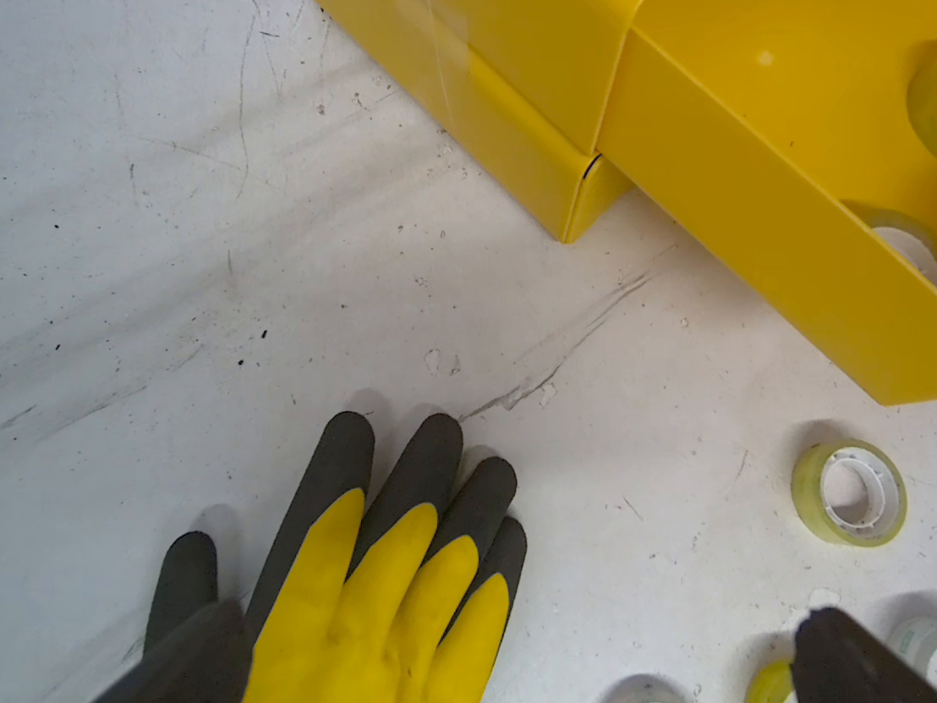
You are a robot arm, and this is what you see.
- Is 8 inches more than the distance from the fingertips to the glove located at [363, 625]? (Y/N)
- Y
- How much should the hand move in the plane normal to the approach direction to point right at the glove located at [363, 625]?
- left 2.4 inches, down 4.1 inches
